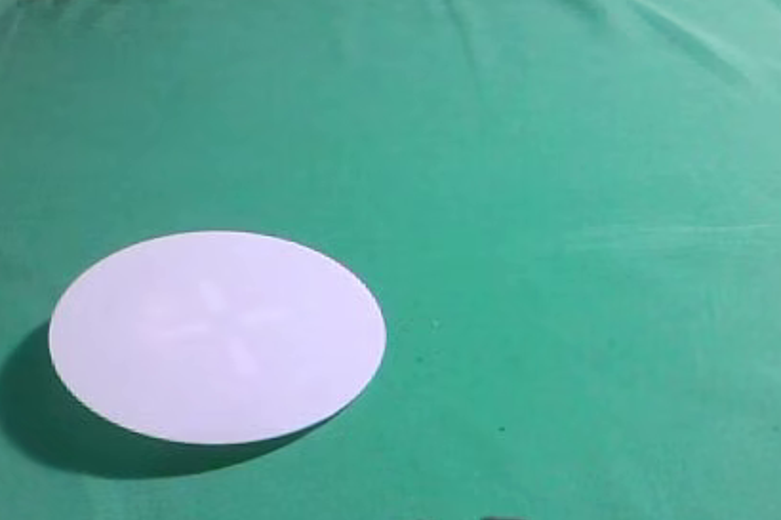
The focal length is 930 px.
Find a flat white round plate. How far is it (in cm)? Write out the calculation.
Position in the image: (216, 336)
Opposite edges: (48, 338), (385, 338)
Size in pixels = 385 - 48 = 337 px
Physical size: about 11.8 cm
Distance = focal length * physical size / size in pixels = 930 * 11.8 / 337 = 32.6 cm
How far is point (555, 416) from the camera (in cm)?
31.8
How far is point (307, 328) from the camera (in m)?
0.348
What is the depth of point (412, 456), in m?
0.304
